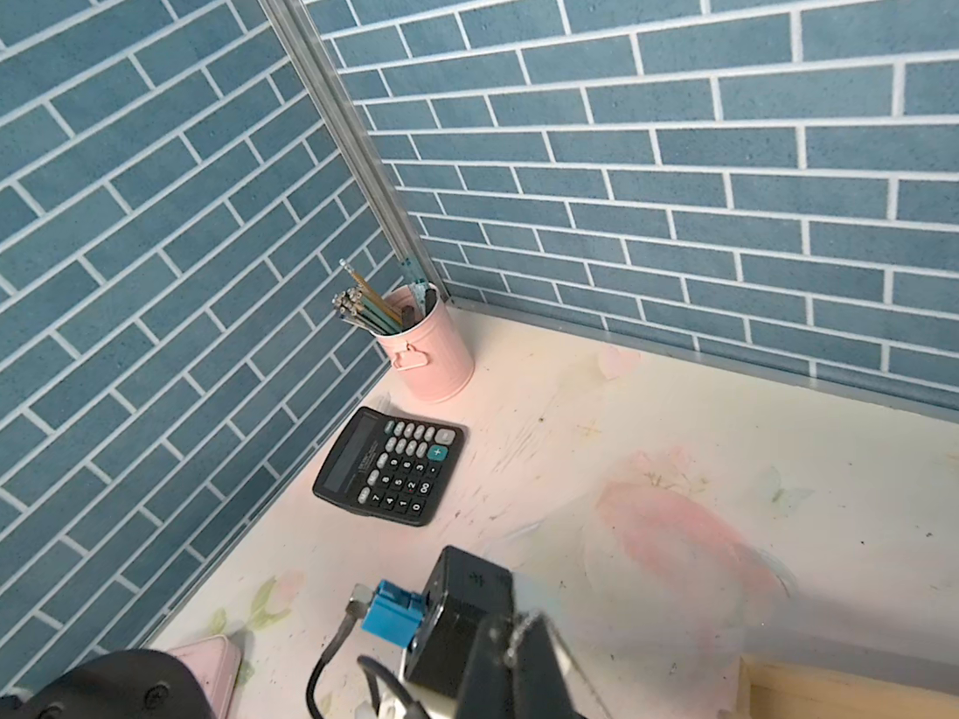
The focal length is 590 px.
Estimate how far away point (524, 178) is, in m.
0.673
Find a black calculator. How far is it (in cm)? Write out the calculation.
Pixel: (389, 465)
Opposite edges: (377, 516), (398, 417)
Size in pixels = √((398 - 377)² + (516 - 417)²) = 101 px
Actual size ≈ 11.3 cm
Distance = focal length · actual size / size in pixels = 590 · 11.3 / 101 = 66.0 cm
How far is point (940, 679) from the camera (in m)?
0.396
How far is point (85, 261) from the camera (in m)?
0.599
